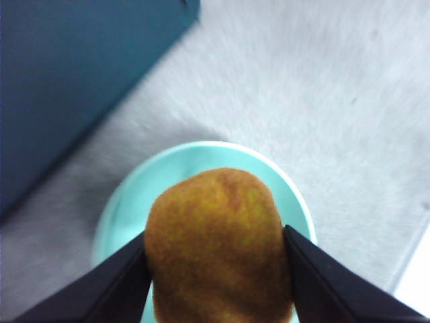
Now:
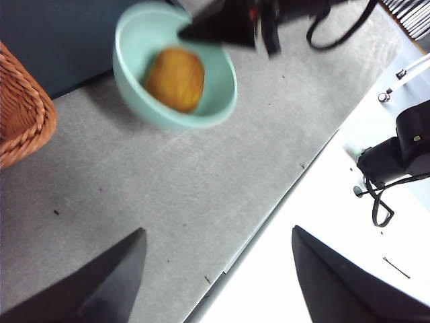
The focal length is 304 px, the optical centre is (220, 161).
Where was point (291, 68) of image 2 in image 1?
[389, 10]
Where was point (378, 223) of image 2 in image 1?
out of view
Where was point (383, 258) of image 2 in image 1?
out of view
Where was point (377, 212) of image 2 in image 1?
out of view
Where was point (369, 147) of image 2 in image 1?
out of view
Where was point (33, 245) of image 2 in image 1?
out of view
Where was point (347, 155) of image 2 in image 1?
out of view
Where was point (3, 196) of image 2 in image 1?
out of view
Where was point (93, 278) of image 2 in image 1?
on the gripper
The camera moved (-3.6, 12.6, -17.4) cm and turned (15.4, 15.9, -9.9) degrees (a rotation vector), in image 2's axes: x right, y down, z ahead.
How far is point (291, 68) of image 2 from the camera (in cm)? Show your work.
Same point in image 1: (389, 10)
Lens distortion: small
Corrected for the turn = (389, 10) rotated by (-15.4, -15.9, 9.9) degrees = (296, 130)
Shift in y = 130 − 68 = 62 px
Pixels from centre = 130 − 161 = -31 px
Depth = (focal length × move down − pixels from centre × move ahead) / shift = (304 × 12.6 − (-31) × (-17.4)) / 62 = (3830.4 − 539.4) / 62 = 3291 / 62 = 53.1 cm
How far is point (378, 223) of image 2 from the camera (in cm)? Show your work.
Same point in image 1: out of view, so can't triangulate
Depth ≈ 47.2 cm
